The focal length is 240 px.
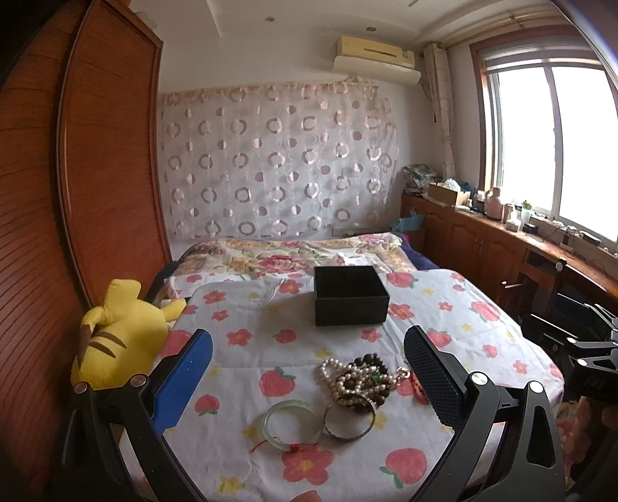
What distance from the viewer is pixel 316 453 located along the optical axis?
19.6 centimetres

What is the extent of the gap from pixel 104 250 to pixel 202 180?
1.491 meters

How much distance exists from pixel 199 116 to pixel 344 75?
140.5 cm

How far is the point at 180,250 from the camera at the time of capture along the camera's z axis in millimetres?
2146

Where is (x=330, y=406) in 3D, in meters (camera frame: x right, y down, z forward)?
(0.027, 0.179, 0.258)

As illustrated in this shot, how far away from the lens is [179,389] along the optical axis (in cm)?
7.2

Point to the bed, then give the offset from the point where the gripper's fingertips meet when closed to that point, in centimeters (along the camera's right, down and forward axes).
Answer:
(240, 348), offset (-11.0, 10.3, 22.5)

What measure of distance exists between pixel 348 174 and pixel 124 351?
7.101 feet

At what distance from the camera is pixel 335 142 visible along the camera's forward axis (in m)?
1.985

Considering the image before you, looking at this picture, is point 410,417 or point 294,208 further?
point 294,208

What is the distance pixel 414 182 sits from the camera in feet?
6.851

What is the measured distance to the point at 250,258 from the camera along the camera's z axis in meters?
1.331

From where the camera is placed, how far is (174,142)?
1.730 metres

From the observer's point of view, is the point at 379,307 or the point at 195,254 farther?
the point at 195,254

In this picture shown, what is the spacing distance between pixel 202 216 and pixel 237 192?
411 millimetres

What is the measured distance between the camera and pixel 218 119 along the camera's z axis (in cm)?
173.7

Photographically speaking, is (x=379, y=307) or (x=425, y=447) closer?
(x=425, y=447)

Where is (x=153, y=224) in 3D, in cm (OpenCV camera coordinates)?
(-83.2, -20.3, 107.2)
